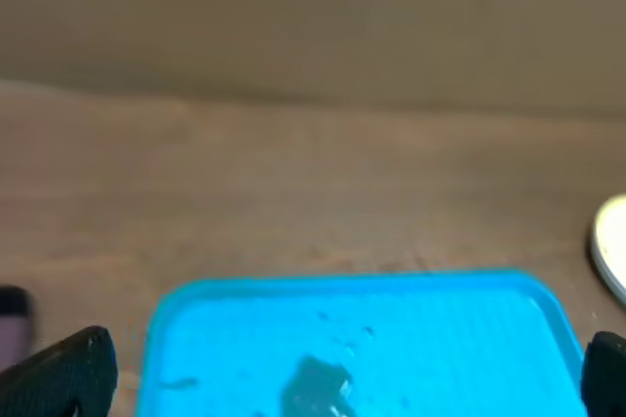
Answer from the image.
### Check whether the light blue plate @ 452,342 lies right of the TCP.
yes

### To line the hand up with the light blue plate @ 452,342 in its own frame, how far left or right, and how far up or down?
Move 0.102 m right and 0.277 m down.

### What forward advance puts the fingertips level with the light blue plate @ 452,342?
Roughly 0.285 m ahead of the tips.

